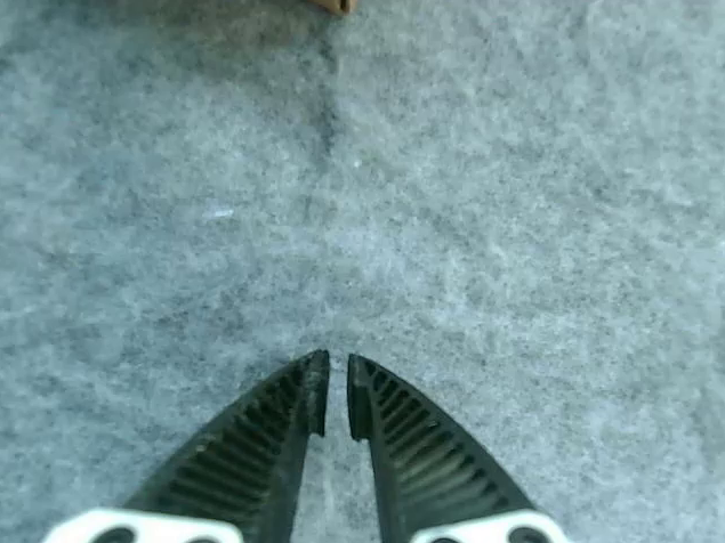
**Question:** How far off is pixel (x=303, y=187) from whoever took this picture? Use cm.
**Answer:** roughly 13.7 cm

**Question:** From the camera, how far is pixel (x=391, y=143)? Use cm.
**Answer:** roughly 14.1 cm

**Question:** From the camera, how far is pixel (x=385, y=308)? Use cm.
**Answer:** roughly 13.5 cm

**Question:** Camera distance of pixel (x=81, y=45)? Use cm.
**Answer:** roughly 14.0 cm

